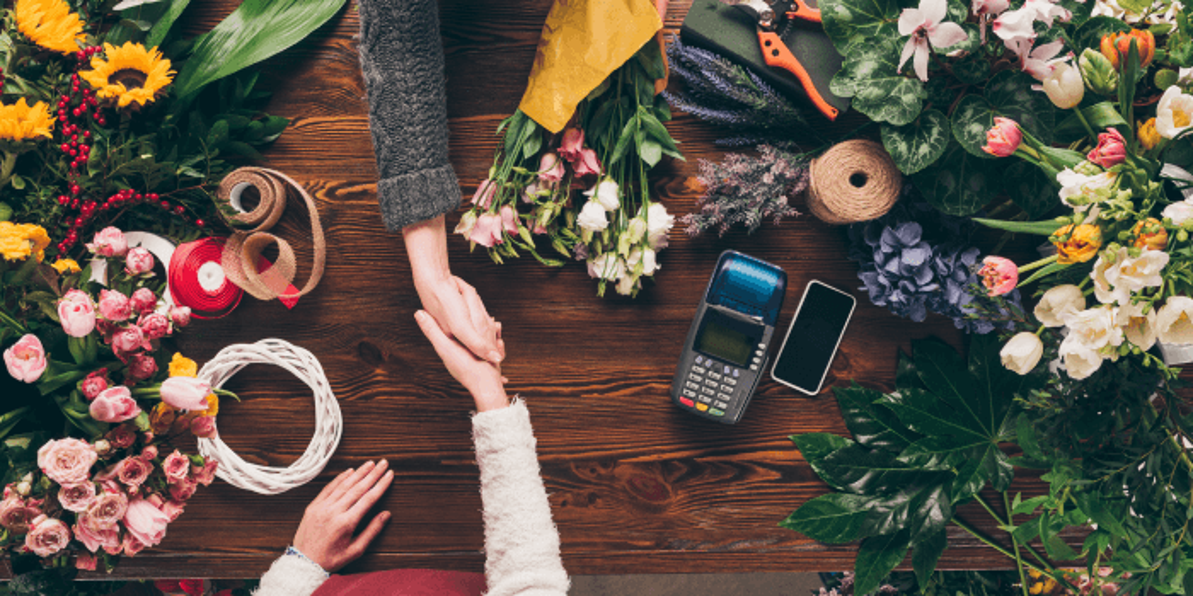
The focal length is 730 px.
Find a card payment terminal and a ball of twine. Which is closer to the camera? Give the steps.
Card payment terminal: at (730, 338), depth: about 85.6 cm
Ball of twine: at (852, 183), depth: about 77.7 cm
Depths: 77.7 < 85.6
Closer to the camera: ball of twine
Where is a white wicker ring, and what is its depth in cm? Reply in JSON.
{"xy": [322, 418], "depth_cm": 87.5}
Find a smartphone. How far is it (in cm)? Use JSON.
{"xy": [813, 338], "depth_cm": 86.6}
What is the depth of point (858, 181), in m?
0.777
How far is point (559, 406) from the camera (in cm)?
89.9
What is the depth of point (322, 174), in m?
0.898
